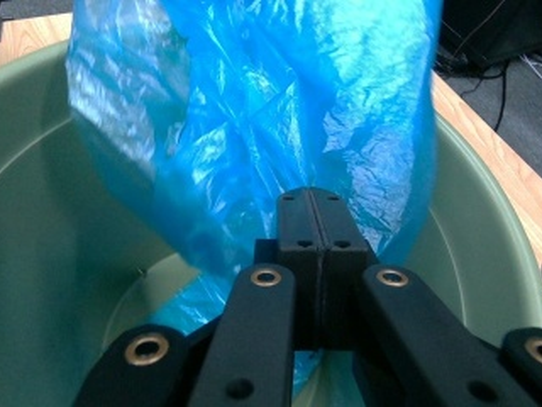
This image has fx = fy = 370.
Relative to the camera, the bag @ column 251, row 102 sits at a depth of 0.14 meters.
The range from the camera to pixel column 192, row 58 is 0.13 meters.
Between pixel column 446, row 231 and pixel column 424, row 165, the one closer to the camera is pixel column 424, row 165.
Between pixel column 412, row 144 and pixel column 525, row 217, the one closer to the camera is pixel column 412, row 144.
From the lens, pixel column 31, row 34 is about 0.44 meters away.
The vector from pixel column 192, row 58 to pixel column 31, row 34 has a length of 0.43 meters.
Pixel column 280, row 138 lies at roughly 0.13 meters from the camera.
